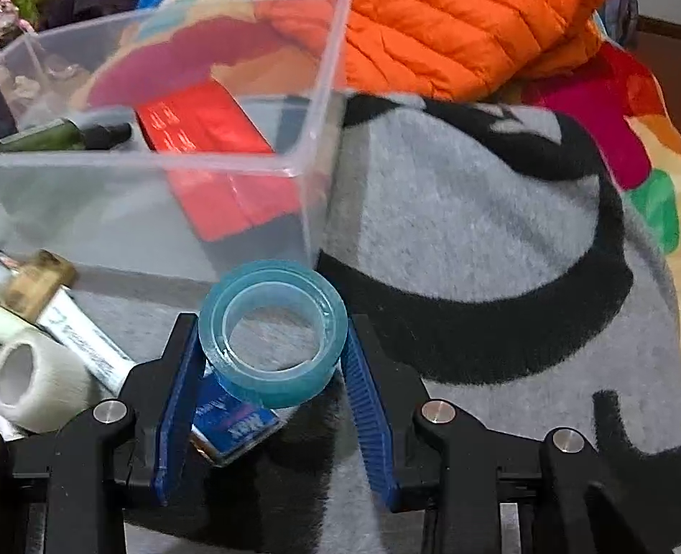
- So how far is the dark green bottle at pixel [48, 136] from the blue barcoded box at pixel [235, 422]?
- I'd say 18.5 cm.
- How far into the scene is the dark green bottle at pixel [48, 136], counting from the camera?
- The depth is 19.6 cm.
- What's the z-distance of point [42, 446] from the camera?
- The camera is 6.6 cm from point [42, 446].
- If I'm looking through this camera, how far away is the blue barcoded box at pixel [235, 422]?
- It's 13.9 cm away.
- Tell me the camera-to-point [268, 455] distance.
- Close to 14.4 cm.
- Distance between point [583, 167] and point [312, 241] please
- 14.8 cm
